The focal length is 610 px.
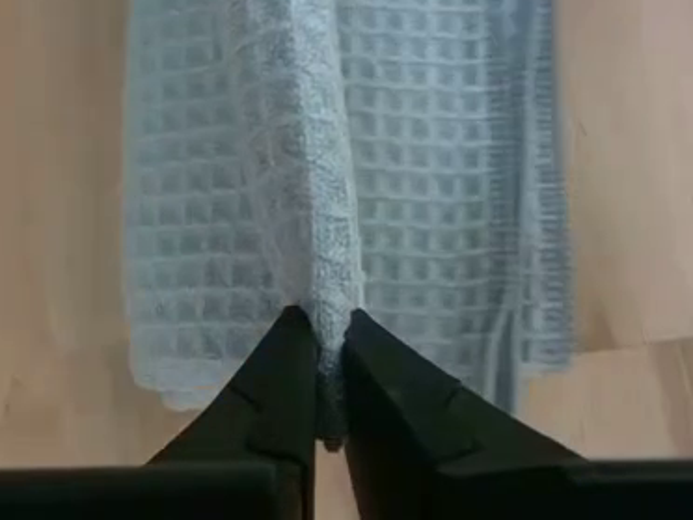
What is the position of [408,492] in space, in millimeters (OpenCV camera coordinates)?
(7, 26, 70)

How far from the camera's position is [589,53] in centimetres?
17.1

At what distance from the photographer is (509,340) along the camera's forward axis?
0.159 m

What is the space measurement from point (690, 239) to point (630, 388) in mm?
42

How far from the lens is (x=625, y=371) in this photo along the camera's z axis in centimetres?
16.5

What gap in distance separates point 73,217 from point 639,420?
0.162 metres

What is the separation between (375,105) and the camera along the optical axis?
0.160 metres

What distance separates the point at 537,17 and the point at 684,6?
0.041 meters

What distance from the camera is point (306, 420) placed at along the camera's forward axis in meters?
0.067

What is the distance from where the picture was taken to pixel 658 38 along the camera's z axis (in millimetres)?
172

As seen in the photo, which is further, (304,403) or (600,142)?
(600,142)

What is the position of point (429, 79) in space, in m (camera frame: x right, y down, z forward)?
(0.022, -0.048, 0.163)

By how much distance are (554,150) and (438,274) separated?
46 mm

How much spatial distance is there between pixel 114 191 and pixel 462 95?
0.328 feet

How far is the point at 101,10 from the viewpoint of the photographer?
0.170m

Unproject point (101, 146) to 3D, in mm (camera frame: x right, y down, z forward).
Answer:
(-71, -33, 167)

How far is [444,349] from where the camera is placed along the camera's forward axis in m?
0.157

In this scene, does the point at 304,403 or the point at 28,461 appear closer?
the point at 304,403

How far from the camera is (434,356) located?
157mm

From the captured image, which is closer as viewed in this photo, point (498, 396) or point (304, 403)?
point (304, 403)

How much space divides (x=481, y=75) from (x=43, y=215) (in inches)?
5.05
